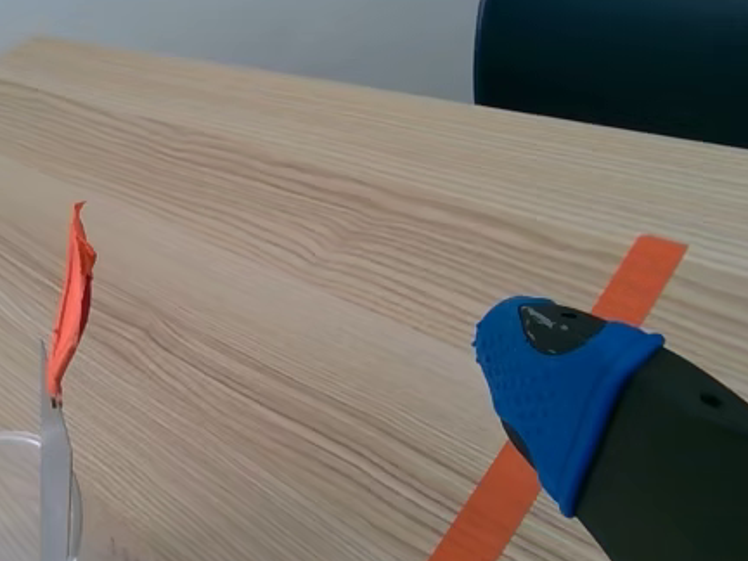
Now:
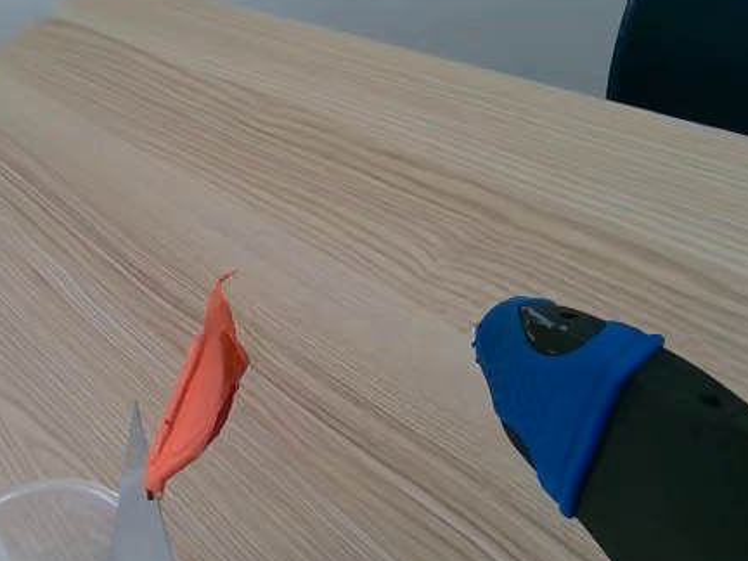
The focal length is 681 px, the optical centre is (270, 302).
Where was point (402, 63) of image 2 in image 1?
[292, 87]
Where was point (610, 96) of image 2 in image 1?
[474, 102]
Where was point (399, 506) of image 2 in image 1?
[297, 448]
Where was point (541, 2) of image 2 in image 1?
[434, 32]
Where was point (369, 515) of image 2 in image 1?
[273, 458]
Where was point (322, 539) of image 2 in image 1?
[234, 484]
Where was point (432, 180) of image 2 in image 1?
[318, 182]
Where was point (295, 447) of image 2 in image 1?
[209, 413]
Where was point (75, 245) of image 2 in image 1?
[12, 271]
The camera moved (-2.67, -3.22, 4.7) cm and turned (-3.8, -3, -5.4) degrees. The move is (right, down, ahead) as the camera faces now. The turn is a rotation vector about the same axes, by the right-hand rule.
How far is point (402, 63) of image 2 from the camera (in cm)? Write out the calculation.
Match in image 1: (292, 87)
Lens distortion: small
Without the rotation = (292, 87) rotated by (3.8, 3, 5.4) degrees = (352, 40)
Parallax in x = 352 - 402 = -50 px
Pixels from centre = 352 - 270 = 82 px
Depth = (focal length * move right - pixels from centre * move ahead) / parallax = (681 * (-2.67) - 82 * 4.7) / (-50) = (-1818.27 - 385.4) / (-50) = -2203.67 / (-50) = 44.1 cm
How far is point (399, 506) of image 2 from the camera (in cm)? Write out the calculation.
Match in image 1: (297, 448)
Lens distortion: small
Without the rotation = (297, 448) rotated by (3.8, 3, 5.4) degrees = (321, 405)
Parallax in y = 405 - 506 = -101 px
Pixels from centre = 405 - 302 = 103 px
Depth = (focal length * move down - pixels from centre * move ahead) / parallax = (681 * (-3.22) - 103 * 4.7) / (-101) = (-2192.82 - 484.1) / (-101) = -2676.92 / (-101) = 26.5 cm
